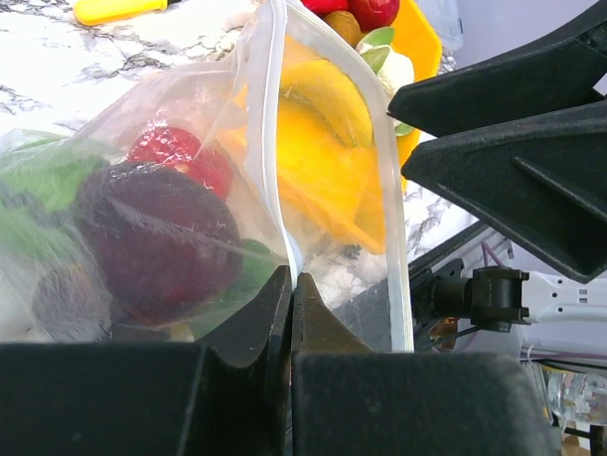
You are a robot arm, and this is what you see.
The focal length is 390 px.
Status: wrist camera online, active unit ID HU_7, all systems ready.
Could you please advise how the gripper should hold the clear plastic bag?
Gently, by its top edge
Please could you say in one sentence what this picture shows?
The picture shows a robot gripper at the edge of a clear bag of colourful produce-like items, with a yellow container and a second black gripper nearby.
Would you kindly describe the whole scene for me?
A dark gripper is at the edge of a clear plastic bag holding dark, red and green items that look like produce. Behind it, a yellow container with more colourful items sits on a white marble-patterned surface. Another black gripper and parts of a white robot arm are visible on the right.
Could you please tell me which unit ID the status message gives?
HU_7
How far back from the lens is the yellow tray at (425, 40)? Reply in plain English.
Its depth is about 58.9 centimeters.
